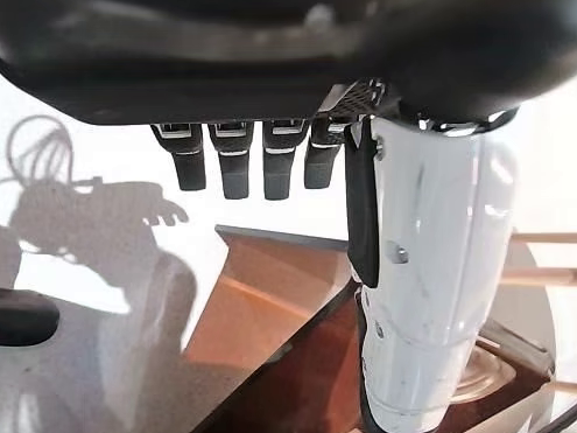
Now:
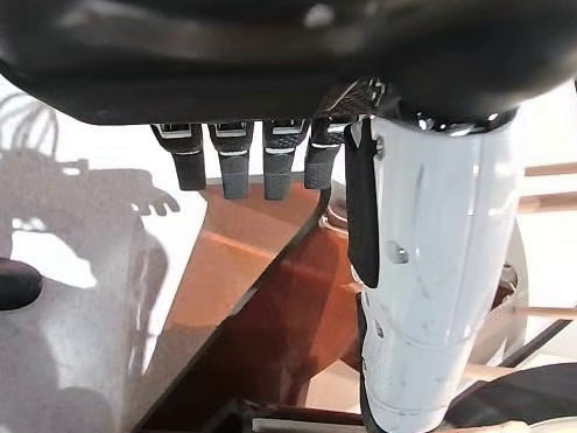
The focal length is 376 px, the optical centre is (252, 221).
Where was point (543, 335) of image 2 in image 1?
[570, 413]
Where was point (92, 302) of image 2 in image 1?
[106, 344]
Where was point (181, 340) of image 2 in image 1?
[191, 390]
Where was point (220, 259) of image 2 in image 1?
[238, 308]
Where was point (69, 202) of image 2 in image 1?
[95, 240]
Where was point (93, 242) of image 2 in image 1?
[114, 281]
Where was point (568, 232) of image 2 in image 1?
out of view
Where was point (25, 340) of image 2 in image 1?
[34, 378]
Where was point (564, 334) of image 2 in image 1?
out of view
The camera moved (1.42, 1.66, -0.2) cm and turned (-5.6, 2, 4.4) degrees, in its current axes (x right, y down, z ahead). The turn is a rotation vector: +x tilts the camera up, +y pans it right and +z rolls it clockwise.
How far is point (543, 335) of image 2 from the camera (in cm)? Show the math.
In image 1: (570, 413)
Lens distortion: small
Corrected for the turn = (570, 413) rotated by (5.6, -2, -4.4) degrees = (548, 342)
Shift in y = 342 - 335 = 7 px, too small to triangulate
Depth by eye ≈ 99.8 cm
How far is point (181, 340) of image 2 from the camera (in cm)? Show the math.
In image 1: (191, 390)
Lens distortion: small
Corrected for the turn = (191, 390) rotated by (5.6, -2, -4.4) degrees = (191, 353)
Shift in y = 353 - 340 = 13 px
Pixels from centre = 353 - 221 = 132 px
Depth = (focal length × move down - pixels from centre × move ahead) / shift = (376 × 1.66 - 132 × (-0.2)) / 13 = (624.16 - (-26.4)) / 13 = 650.56 / 13 = 50.0 cm
